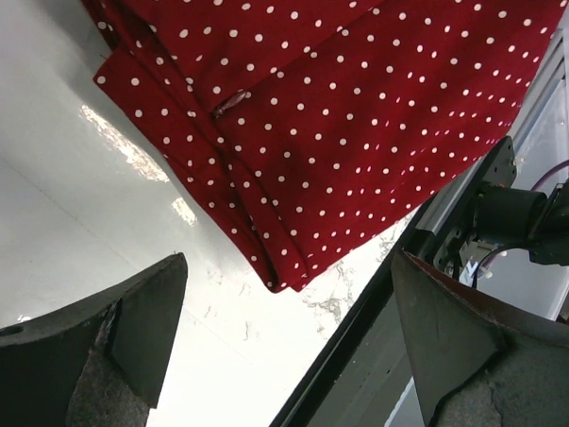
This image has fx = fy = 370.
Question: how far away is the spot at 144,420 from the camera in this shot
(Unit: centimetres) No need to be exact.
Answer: Approximately 11 cm

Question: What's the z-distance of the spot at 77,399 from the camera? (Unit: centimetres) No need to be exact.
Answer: Approximately 8 cm

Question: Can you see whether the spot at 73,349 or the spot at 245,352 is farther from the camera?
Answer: The spot at 245,352

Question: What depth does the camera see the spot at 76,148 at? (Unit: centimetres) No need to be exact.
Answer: Approximately 16 cm

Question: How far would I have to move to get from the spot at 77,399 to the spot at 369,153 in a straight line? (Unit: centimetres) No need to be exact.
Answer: Approximately 16 cm

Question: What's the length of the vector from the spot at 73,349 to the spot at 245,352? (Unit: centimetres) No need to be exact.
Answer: Approximately 19 cm

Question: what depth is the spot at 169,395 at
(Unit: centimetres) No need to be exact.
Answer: Approximately 22 cm

